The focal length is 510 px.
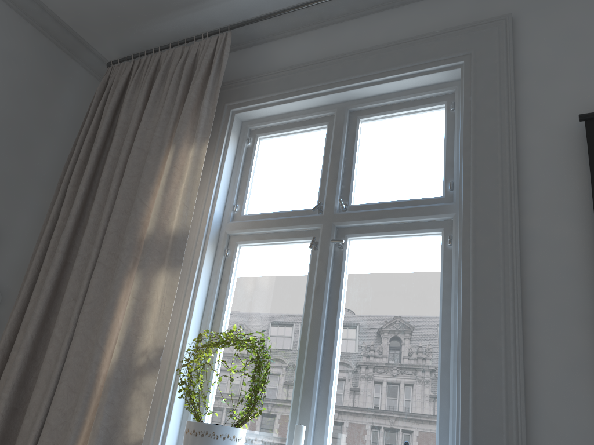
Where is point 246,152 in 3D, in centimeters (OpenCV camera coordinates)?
(-24, -38, 246)

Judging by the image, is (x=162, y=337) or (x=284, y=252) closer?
(x=162, y=337)

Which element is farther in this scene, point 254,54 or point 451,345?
point 254,54

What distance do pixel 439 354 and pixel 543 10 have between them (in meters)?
1.32

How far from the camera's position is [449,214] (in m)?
1.83

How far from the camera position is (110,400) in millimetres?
1762

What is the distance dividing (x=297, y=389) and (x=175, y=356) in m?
0.52

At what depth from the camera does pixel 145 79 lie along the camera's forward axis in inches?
99.0

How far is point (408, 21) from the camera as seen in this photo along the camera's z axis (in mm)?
2190

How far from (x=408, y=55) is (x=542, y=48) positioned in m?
0.49

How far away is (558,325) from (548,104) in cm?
77

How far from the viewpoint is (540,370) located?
144 cm

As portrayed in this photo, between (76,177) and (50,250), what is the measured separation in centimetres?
37

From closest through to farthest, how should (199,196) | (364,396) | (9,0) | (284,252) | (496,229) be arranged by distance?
(496,229)
(364,396)
(284,252)
(199,196)
(9,0)

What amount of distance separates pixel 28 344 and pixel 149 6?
1670 mm

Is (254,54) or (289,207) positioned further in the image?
(254,54)

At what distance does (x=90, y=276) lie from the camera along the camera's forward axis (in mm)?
2081

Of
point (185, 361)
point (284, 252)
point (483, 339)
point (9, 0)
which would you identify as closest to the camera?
point (483, 339)

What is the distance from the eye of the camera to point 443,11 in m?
2.12

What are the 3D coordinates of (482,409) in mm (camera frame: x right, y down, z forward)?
(523, 503, 1453)

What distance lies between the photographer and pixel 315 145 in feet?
7.59

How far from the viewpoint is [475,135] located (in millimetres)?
1805

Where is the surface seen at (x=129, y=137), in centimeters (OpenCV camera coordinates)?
(-77, -43, 235)
